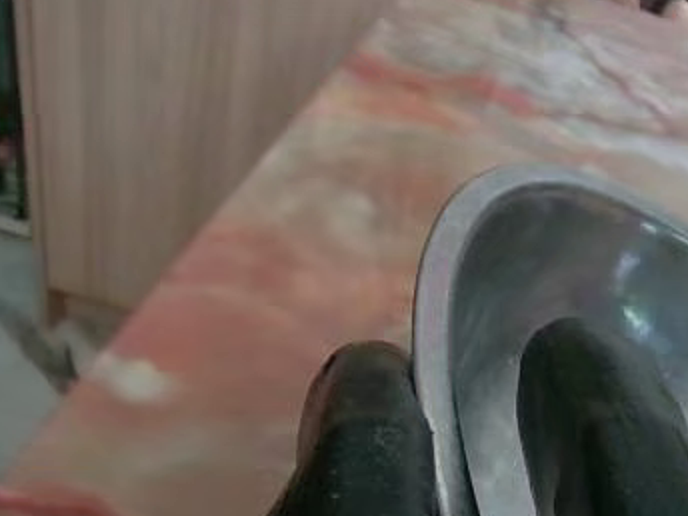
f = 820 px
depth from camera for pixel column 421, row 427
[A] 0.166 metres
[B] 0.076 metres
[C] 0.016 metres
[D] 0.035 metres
[B]

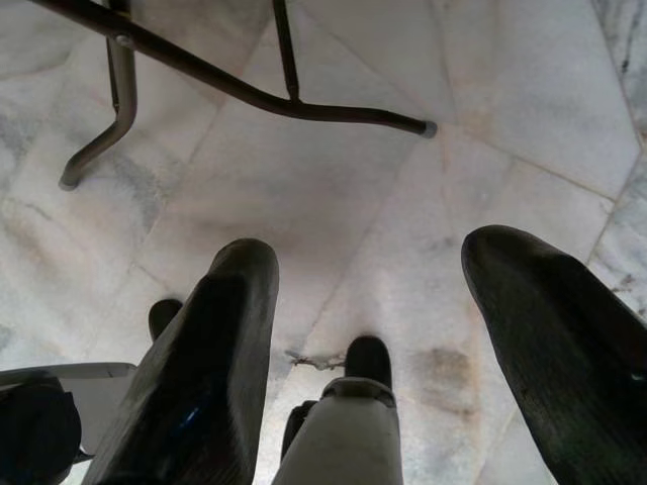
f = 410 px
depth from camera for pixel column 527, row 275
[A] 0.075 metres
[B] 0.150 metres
[A]

